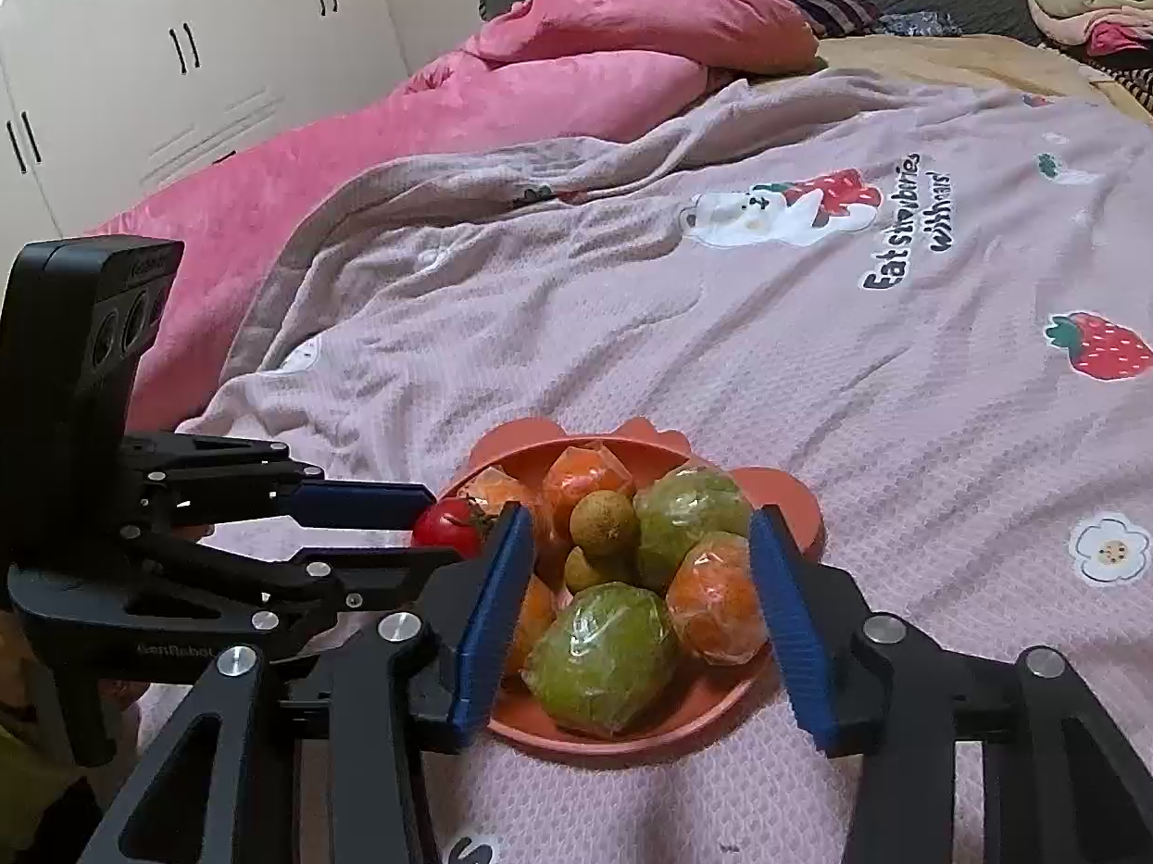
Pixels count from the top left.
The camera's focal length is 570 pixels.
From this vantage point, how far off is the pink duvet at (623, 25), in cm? 74.5 centimetres
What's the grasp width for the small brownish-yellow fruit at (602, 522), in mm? 24 millimetres
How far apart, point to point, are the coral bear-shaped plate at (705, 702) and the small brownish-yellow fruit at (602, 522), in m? 0.071 metres
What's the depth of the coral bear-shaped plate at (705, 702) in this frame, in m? 0.159 metres
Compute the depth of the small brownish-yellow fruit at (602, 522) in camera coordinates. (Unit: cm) 19.3 centimetres
